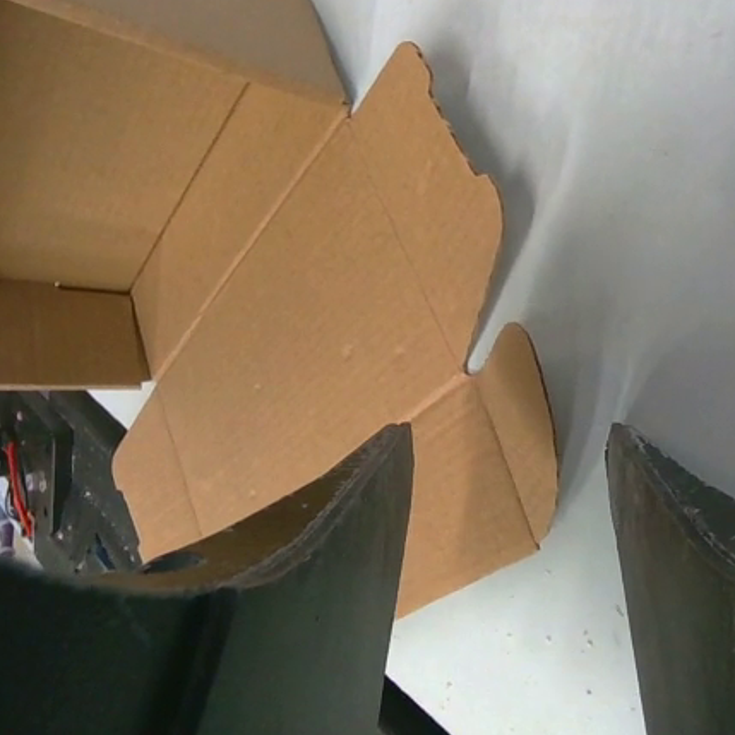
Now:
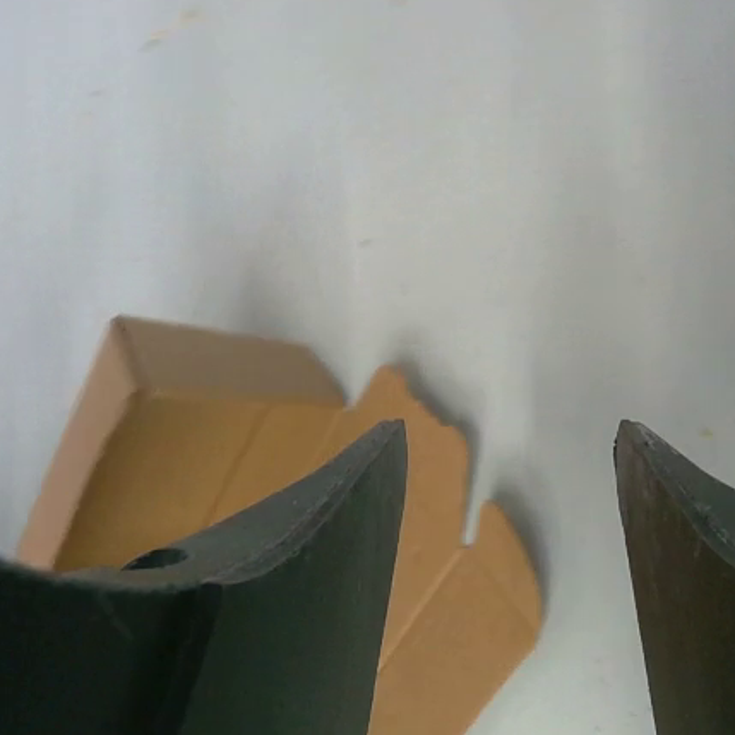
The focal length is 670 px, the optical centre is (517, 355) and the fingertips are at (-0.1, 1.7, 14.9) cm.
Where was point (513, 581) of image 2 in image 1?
[520, 451]
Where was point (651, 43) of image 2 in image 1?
out of view
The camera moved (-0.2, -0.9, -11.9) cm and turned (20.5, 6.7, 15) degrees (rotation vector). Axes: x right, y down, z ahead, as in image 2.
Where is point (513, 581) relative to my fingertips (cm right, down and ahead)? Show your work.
Same point in image 1: (520, 451)
Lens distortion: small
Without the rotation = (520, 451) rotated by (-20.5, -6.7, -15) degrees = (499, 726)
Shift in y = 726 - 581 = 145 px
Pixels from centre = 726 - 355 = 371 px
Depth = (focal length × move down - pixels from centre × move ahead) / shift = (670 × (-0.9) - 371 × (-11.9)) / 145 = (-603 - (-4414.9)) / 145 = 3811.9 / 145 = 26.3 cm
Right of the camera = (x - centre x) × depth / focal length = (513 - 517) × 26.3 / 670 = -0.2 cm
Down from the camera = (y - centre y) × depth / focal length = (581 - 355) × 26.3 / 670 = 8.9 cm
From the fingertips = (right, down, depth) - fingertips = (-0.2, 8.9, 26.3) - (-0.1, 1.7, 14.9) = (-0.1, 7.2, 11.4) cm
Between the fingers? no
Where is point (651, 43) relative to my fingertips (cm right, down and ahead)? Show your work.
Same point in image 1: out of view, so can't triangulate
Depth by eye ≈ 25.7 cm
Right of the camera = (x - centre x) × depth / focal length = (651 - 517) × 25.7 / 670 = 5.1 cm
Down from the camera = (y - centre y) × depth / focal length = (43 - 355) × 25.7 / 670 = -12.0 cm
From the fingertips = (right, down, depth) - fingertips = (5.1, -12.0, 25.7) - (-0.1, 1.7, 14.9) = (5.2, -13.7, 10.8) cm
Between the fingers? no
